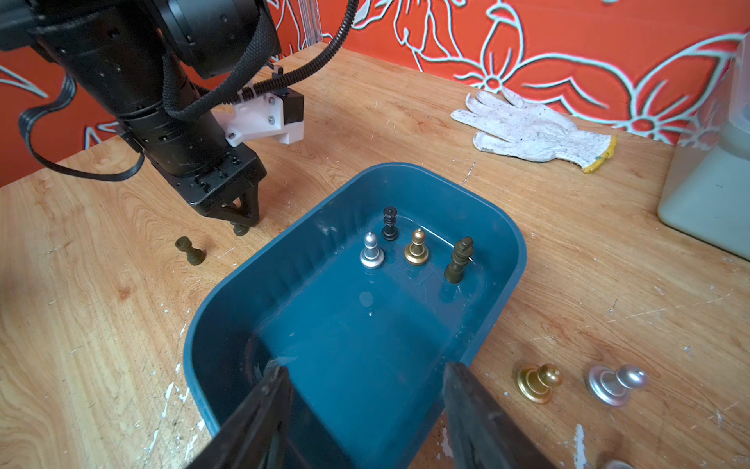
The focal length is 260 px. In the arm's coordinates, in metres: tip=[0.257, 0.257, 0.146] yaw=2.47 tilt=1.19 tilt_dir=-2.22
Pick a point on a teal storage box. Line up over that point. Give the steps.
Teal storage box: at (308, 260)
Where the gripper would land: (378, 428)
Gap right in the image ≈ -0.067 m
Gap up in the image ≈ 0.124 m
Image right, in the arm's axes = (cos(yaw), sin(yaw)) = (cos(2.47), sin(2.47)) = (-0.783, 0.622)
Image up, in the arm's axes = (-sin(yaw), cos(yaw)) = (-0.622, -0.783)
Move = gap right · image right + gap up · image up = -0.067 · (-0.783, 0.622) + 0.124 · (-0.622, -0.783) = (-0.025, -0.139) m
New position = tip + move = (0.257, 0.257) + (-0.025, -0.139) = (0.232, 0.118) m
Distance to move = √((-0.025)² + (-0.139)²) = 0.141 m
Lined up to begin with (within 0.02 m)? 0.141 ≥ 0.02, so no
